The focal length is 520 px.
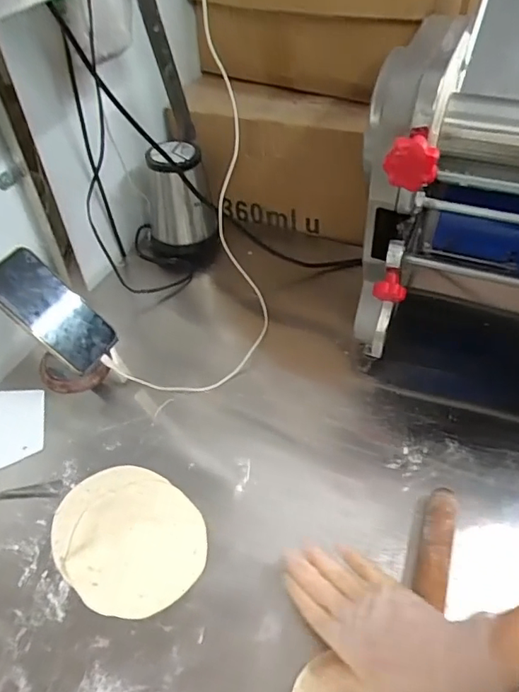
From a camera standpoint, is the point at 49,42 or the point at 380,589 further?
the point at 49,42

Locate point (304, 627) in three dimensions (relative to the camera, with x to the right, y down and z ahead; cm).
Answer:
(4.1, 25.5, 47.1)

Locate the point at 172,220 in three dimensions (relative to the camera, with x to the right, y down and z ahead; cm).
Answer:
(-13.6, -19.6, 81.2)

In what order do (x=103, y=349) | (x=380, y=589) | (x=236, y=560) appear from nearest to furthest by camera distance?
(x=380, y=589), (x=236, y=560), (x=103, y=349)

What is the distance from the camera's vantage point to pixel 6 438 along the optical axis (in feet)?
2.038

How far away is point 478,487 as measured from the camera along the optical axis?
22.67 inches

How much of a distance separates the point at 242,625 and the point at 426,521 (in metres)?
0.204

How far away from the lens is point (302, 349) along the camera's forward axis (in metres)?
0.953

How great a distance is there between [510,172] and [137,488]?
494mm

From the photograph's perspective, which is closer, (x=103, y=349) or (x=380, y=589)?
(x=380, y=589)

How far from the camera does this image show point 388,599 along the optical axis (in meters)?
0.443

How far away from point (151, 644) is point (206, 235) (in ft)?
1.965

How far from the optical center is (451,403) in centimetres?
83.3

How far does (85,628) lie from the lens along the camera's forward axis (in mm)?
483

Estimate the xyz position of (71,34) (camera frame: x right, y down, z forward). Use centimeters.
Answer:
(-20.6, -34.1, 56.9)

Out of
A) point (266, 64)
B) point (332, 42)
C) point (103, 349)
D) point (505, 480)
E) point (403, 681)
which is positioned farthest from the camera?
point (266, 64)

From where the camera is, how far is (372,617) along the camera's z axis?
43.4cm

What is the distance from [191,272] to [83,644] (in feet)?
1.844

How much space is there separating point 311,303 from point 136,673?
1.997 ft

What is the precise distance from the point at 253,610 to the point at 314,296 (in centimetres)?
52.8

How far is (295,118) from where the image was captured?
78.7cm

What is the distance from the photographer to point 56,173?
72.4cm

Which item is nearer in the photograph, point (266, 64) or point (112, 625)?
point (112, 625)
